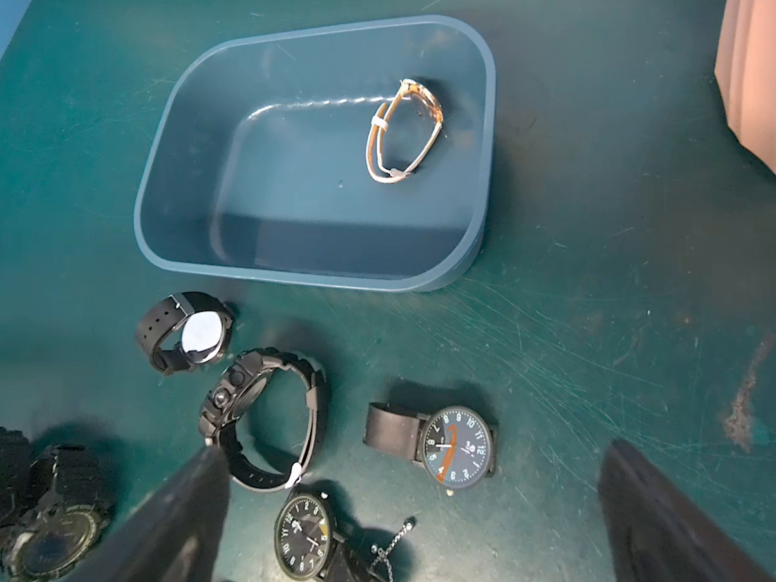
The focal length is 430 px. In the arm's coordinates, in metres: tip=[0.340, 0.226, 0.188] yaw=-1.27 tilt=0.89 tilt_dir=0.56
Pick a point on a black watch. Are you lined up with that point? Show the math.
Black watch: pixel (190, 315)
Where the gripper would land, going straight down: (491, 445)
Offset right in the picture ≈ -0.189 m
Offset up in the picture ≈ 0.070 m
Picture right, in the arm's axes = (cos(yaw), sin(yaw)) = (cos(-1.27), sin(-1.27)) = (0.296, -0.955)
Picture up, in the arm's axes = (-sin(yaw), cos(yaw)) = (0.955, 0.296)
Move = offset right × picture right + offset up × picture up = -0.189 × (0.296, -0.955) + 0.070 × (0.955, 0.296) = (0.011, 0.201) m
New position = tip + move = (0.340, 0.226) + (0.011, 0.201) = (0.351, 0.427) m
Distance to move = √(0.011² + 0.201²) = 0.201 m
Lined up (within 0.02 m)? 0.201 ≥ 0.02, so no
